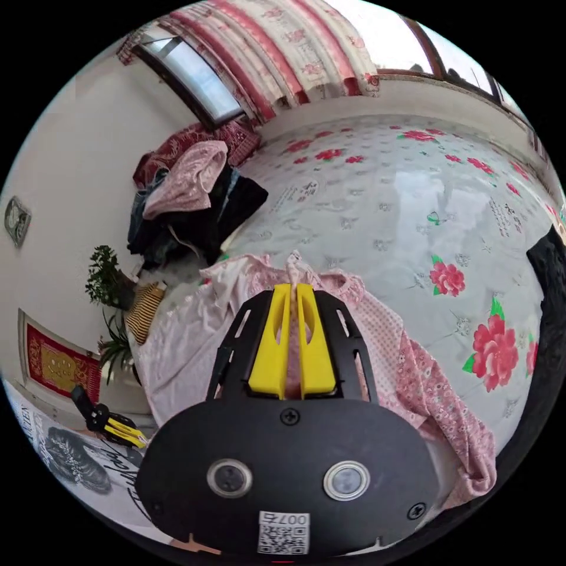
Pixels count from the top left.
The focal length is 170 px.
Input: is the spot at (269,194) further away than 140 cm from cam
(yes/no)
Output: No.
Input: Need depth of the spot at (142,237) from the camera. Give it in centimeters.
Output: 55.0 cm.
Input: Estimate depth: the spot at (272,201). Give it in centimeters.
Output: 55.8 cm.
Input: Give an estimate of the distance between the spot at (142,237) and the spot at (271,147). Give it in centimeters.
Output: 110.2 cm.
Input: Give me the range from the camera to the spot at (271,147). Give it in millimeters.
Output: 1000 mm.
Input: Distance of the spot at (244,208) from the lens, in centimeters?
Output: 50.8 cm.
